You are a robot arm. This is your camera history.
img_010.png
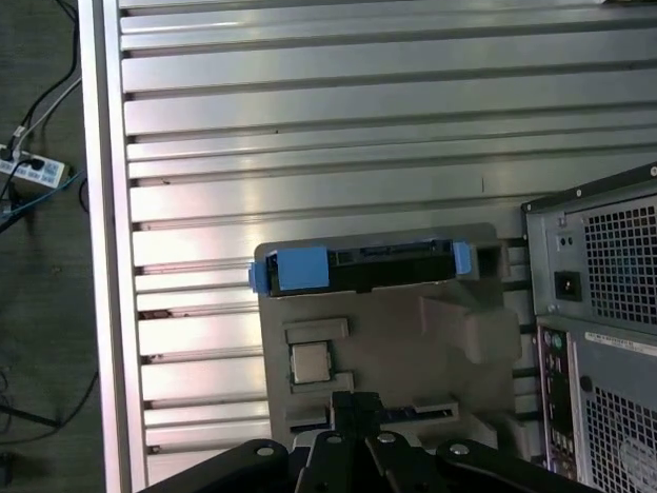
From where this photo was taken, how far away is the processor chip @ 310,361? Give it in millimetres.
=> 356 mm
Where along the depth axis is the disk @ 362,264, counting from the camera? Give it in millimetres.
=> 223 mm
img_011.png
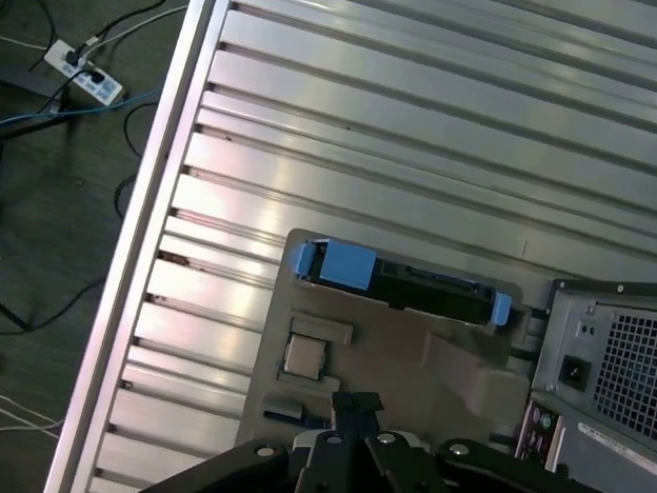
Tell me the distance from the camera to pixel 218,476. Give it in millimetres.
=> 95 mm
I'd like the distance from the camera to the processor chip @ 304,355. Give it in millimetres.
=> 357 mm
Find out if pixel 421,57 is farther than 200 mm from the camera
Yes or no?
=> Yes
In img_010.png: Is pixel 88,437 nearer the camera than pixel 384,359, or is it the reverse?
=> Pixel 384,359
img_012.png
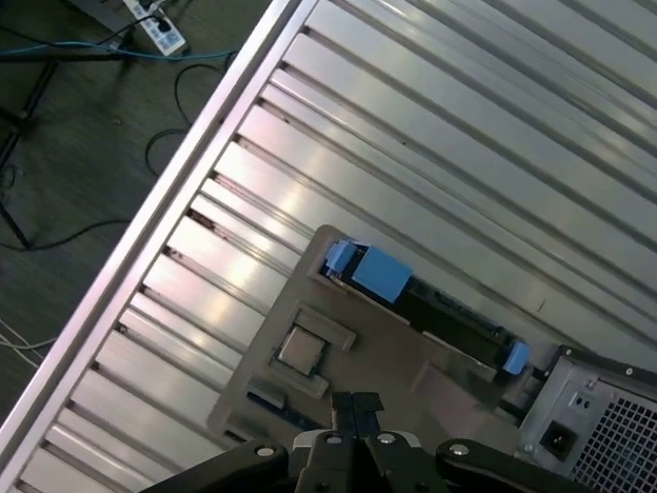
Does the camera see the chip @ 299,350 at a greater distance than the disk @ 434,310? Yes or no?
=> Yes
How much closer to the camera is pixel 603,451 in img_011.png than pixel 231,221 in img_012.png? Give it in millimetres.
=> 106 mm
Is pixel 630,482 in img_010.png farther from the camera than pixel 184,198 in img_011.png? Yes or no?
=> No
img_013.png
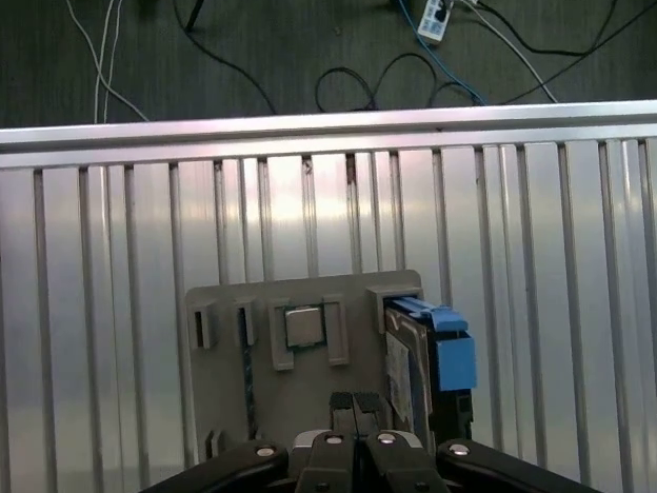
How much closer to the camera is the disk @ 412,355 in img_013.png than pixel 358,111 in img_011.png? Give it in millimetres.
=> 135 mm
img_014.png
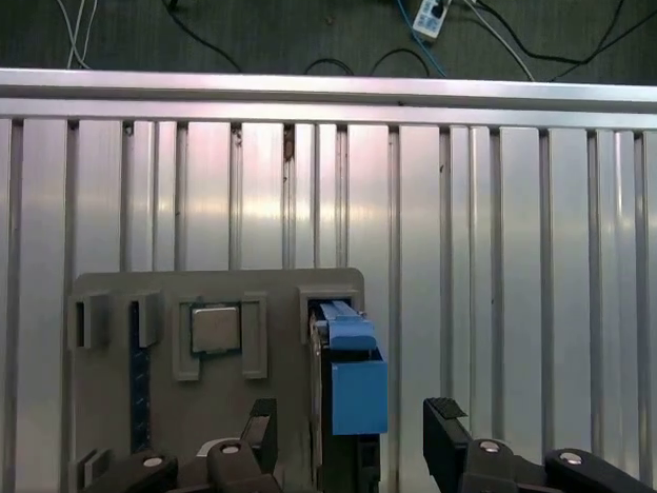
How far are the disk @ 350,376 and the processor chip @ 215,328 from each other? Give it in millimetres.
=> 163 mm
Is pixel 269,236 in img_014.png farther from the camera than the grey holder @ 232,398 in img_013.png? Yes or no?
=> No
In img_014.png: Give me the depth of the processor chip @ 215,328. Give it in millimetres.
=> 289 mm
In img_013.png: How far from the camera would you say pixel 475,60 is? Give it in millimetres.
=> 1271 mm
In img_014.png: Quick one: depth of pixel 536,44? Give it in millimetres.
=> 1233 mm
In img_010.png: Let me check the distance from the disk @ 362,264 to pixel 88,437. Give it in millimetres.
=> 1305 mm
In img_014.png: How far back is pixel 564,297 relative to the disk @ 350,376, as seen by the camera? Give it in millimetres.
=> 173 mm
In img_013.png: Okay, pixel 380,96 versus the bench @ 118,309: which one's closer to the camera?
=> The bench @ 118,309
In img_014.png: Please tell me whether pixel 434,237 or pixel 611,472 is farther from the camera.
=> Pixel 434,237
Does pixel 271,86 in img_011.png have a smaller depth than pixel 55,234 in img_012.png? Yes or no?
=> Yes
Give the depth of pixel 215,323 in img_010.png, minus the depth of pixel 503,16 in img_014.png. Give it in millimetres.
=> -854 mm
